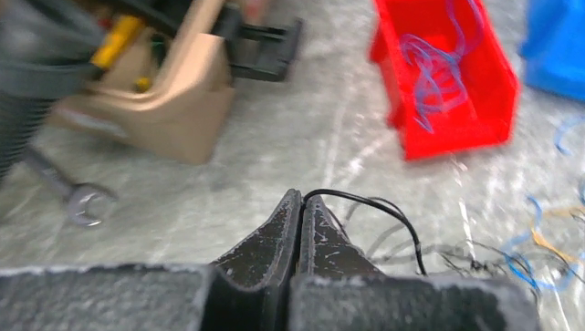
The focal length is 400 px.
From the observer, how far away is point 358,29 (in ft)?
1.616

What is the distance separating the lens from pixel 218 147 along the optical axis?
0.438 m

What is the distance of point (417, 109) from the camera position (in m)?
0.446

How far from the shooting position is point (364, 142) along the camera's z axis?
1.438ft

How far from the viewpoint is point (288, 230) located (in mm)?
103

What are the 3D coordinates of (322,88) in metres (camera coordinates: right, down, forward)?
(0.036, -0.091, 0.462)

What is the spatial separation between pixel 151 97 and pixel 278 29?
0.121m

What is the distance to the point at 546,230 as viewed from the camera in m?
0.401

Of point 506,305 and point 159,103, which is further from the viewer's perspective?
point 159,103

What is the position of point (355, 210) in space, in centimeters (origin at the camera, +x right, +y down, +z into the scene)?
(6.7, 4.7, 41.2)

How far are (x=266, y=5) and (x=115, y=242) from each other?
0.318 meters

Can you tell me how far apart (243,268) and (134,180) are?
0.379 meters

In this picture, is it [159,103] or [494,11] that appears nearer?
[159,103]

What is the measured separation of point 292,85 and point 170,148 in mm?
162

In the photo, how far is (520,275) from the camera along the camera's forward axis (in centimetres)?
38.5

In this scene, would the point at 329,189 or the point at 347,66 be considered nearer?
the point at 329,189

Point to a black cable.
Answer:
(401, 216)

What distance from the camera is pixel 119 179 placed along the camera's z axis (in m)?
0.426
